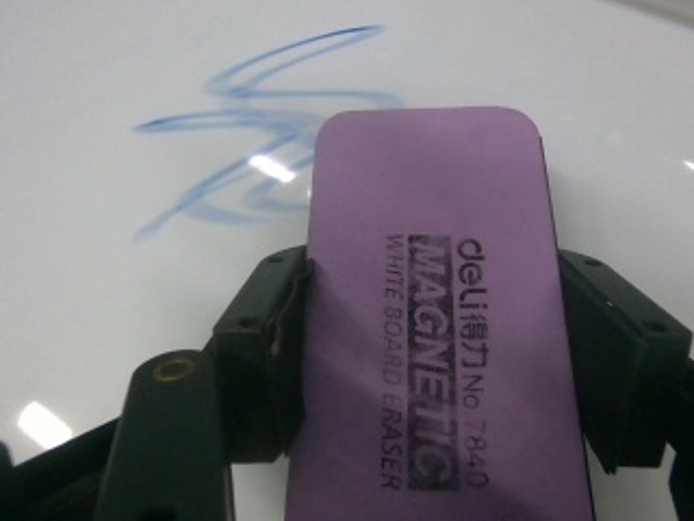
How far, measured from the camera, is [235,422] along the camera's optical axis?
0.073 meters

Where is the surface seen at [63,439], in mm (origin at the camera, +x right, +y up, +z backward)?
(-68, -43, -118)

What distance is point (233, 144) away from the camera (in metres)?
0.145

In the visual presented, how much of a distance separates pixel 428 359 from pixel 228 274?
2.68 inches

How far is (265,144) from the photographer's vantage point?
0.144m

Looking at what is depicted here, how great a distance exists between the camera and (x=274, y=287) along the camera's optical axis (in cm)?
8.0

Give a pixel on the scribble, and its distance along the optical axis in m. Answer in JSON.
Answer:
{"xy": [239, 118], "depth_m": 0.148}

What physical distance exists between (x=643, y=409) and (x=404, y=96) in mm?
110

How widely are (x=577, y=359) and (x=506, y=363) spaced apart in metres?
0.012

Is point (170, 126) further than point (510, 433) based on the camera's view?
Yes

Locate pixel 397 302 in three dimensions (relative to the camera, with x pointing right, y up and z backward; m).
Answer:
(0.009, -0.008, -0.085)

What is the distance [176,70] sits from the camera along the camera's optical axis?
0.520 ft

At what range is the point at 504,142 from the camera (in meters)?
0.093

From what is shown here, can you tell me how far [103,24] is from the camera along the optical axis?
0.170m

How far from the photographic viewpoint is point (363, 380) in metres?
0.081

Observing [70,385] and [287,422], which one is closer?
[287,422]

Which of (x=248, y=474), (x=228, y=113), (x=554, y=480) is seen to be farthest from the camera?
(x=228, y=113)
